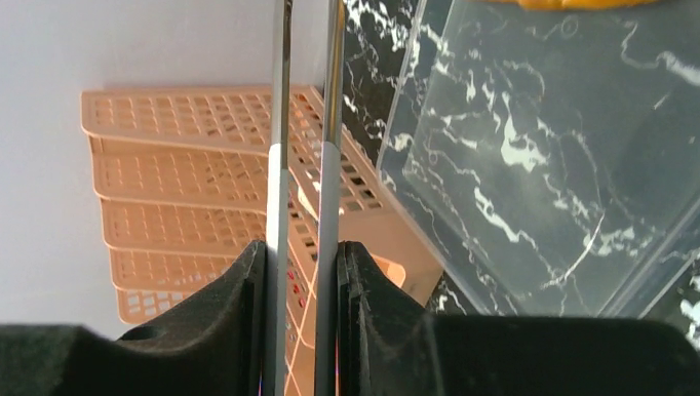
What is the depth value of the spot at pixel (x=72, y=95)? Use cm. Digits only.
47.1
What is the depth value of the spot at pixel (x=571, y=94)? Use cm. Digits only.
26.4
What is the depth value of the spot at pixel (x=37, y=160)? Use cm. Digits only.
50.7
